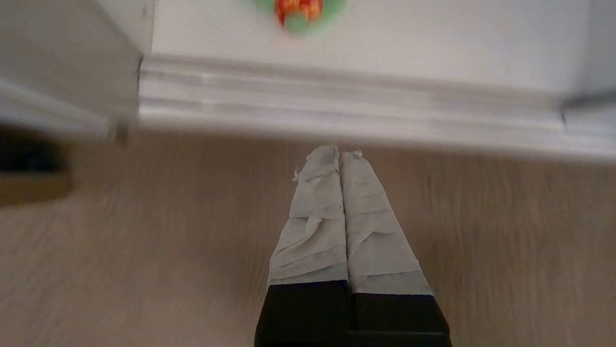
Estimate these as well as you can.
range the surface at 176,190 to the floor at 106,283 = 191 mm
the floor at 106,283 range from camera = 620 mm
nearer the camera, the surface at 558,68 or the surface at 185,46 = the surface at 185,46
d(the surface at 475,285, the surface at 61,113) = 765 mm
sensor-to-surface at 475,285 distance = 762 mm
measured depth of the surface at 61,113 = 440 mm
